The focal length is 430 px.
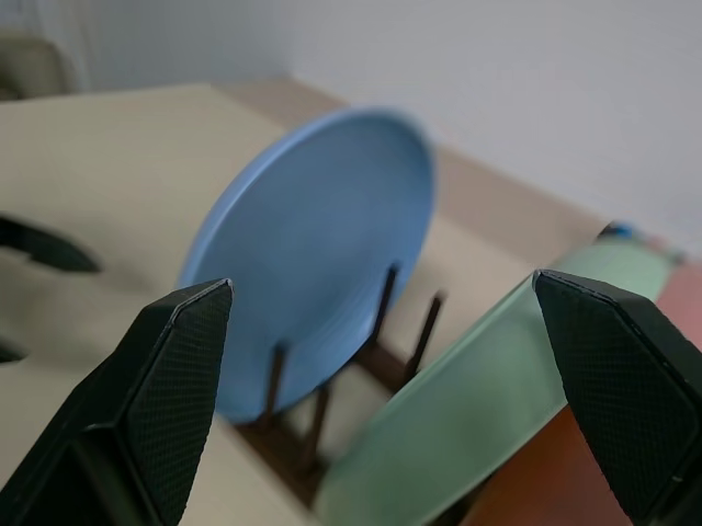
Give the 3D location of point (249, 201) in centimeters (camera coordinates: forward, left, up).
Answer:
(16.9, 3.7, 2.4)

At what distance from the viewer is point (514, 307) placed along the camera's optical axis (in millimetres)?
118

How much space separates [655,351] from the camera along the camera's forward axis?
6.5cm

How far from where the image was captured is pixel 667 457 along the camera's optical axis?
63 mm

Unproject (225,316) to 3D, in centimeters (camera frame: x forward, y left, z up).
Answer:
(9.9, 2.7, -1.2)

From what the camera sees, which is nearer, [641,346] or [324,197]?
[641,346]

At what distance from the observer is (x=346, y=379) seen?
1.073ft

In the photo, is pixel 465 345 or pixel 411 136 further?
pixel 411 136

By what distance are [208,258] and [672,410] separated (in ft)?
0.47

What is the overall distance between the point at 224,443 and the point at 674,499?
26.1cm

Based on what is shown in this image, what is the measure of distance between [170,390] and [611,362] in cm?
7.4

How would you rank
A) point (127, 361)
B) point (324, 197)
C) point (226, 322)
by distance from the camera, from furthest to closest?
point (324, 197) > point (226, 322) > point (127, 361)

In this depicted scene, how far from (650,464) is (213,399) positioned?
79 mm

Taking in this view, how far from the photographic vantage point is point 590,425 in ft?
0.26

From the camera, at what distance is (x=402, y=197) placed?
27.8 cm

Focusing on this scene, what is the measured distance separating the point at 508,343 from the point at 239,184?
0.354 feet

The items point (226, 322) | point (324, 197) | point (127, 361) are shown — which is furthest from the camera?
point (324, 197)

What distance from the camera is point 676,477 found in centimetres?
6.1

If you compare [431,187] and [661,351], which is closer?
[661,351]

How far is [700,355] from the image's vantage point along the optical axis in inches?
2.54

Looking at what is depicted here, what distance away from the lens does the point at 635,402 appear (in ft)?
0.22

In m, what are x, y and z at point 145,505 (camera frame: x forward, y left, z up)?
(0.061, 0.029, -0.035)

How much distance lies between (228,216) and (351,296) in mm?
153
